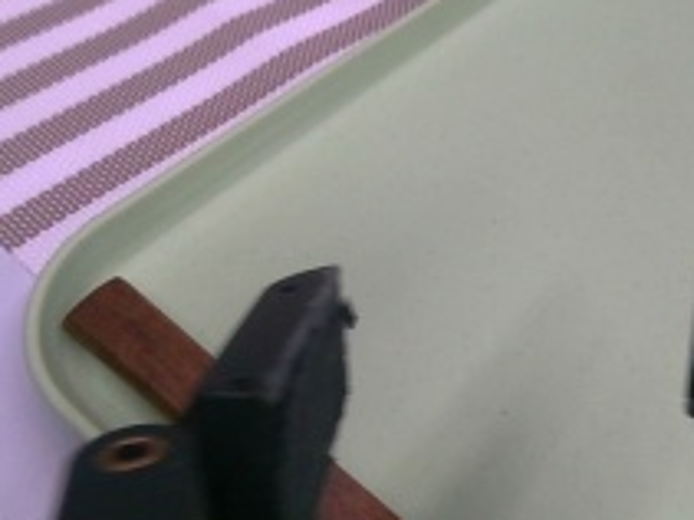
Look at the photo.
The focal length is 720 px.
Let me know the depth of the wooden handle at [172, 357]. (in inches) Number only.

6.3

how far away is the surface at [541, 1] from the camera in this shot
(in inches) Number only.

10.0

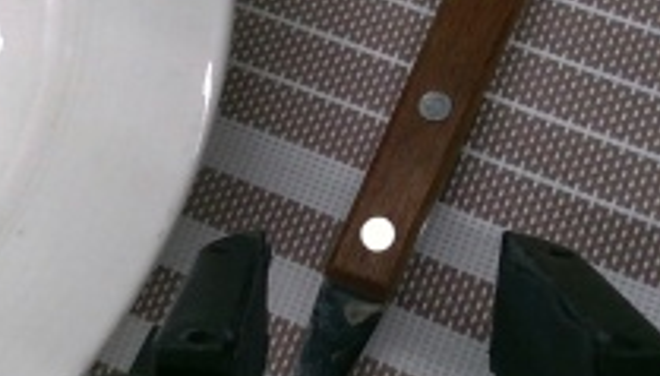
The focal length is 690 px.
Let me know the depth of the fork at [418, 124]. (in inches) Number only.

5.3

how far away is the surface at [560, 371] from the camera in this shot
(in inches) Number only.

3.0

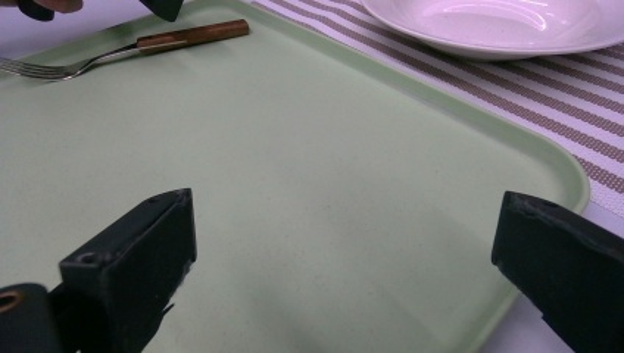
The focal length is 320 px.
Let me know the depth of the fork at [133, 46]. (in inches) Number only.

11.4

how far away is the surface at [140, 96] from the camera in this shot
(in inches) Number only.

9.6

